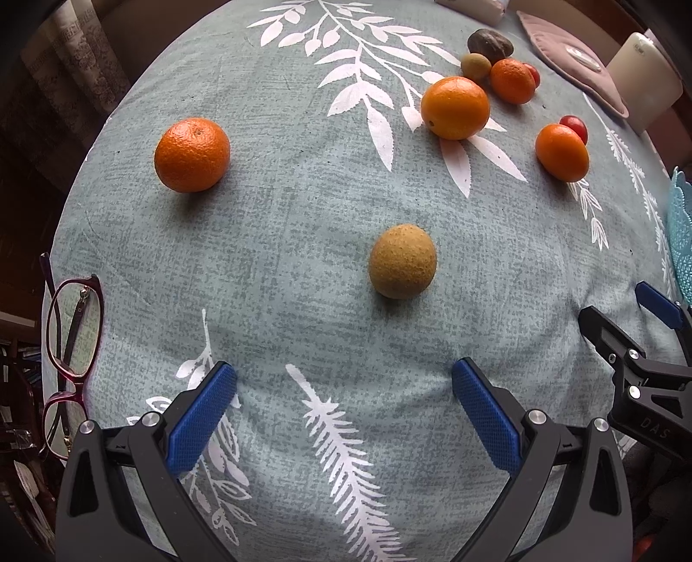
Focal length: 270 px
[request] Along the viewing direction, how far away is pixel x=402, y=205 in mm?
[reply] 106
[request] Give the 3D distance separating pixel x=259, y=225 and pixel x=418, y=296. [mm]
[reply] 70
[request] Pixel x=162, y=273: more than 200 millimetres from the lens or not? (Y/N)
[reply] N
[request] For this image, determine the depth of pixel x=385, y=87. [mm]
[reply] 122
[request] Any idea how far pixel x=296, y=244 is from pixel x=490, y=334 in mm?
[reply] 88
